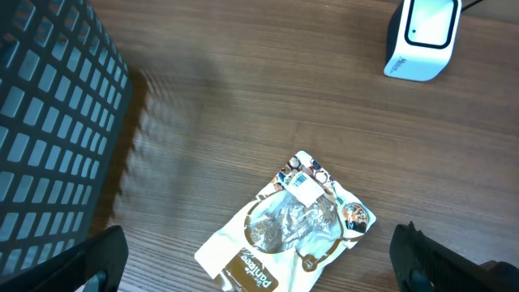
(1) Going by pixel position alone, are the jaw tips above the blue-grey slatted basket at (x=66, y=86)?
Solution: No.
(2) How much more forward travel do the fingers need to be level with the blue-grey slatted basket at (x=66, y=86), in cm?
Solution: Approx. 21.2 centimeters.
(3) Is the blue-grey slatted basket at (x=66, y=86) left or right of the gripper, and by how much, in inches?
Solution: Approximately 8.3 inches left.
